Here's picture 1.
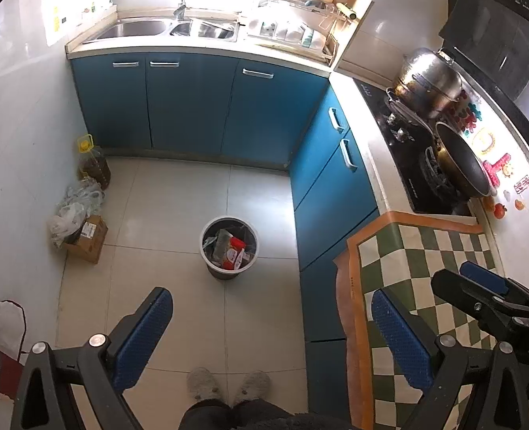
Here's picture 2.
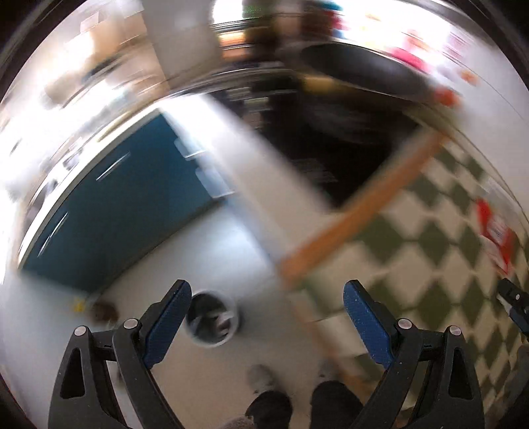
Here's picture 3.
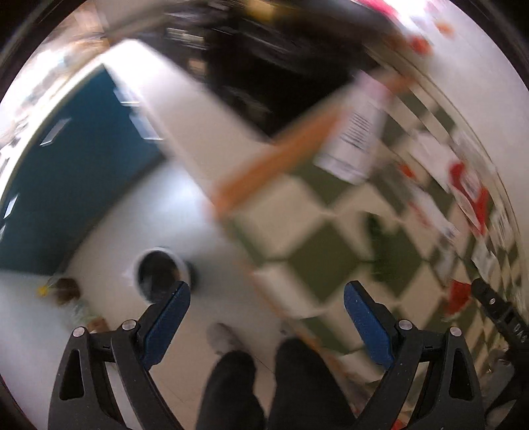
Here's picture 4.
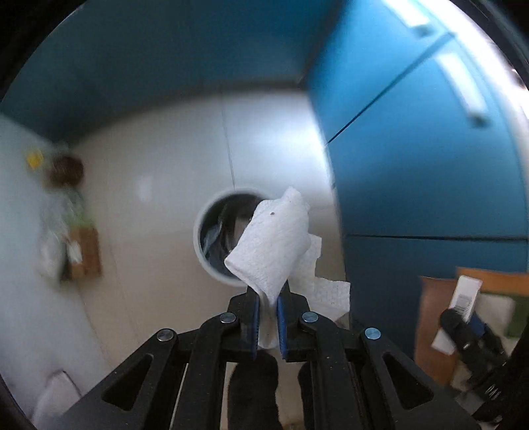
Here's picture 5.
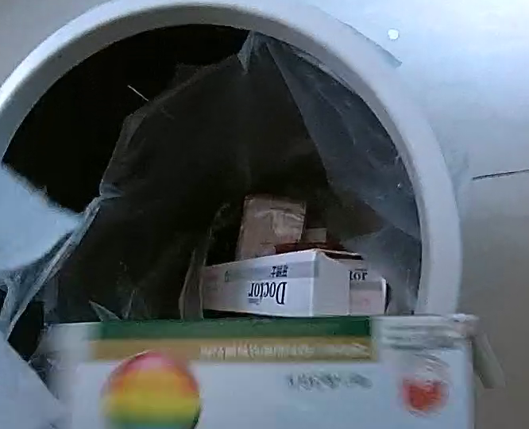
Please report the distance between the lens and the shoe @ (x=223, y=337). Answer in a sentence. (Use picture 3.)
That's 84.2 cm.
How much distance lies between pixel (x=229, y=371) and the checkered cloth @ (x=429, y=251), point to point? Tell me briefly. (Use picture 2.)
Somewhere around 104.0 cm.
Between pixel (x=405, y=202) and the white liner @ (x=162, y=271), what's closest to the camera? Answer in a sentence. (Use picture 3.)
Pixel (x=405, y=202) is closer to the camera.
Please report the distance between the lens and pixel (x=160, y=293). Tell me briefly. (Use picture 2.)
Depth: 107.6 cm.
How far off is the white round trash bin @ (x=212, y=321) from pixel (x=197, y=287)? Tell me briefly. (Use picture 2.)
Best guess: 28.6 cm.
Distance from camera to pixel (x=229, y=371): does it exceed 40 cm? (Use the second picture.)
Yes.
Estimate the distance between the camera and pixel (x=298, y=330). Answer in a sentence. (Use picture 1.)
That's 108.9 cm.
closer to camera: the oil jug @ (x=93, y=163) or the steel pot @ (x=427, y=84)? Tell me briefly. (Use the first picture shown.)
Should be the steel pot.
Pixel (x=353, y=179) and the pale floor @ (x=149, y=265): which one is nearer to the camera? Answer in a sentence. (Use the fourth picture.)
That's pixel (x=353, y=179).
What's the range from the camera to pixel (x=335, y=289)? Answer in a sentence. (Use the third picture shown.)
That's 22.7 cm.
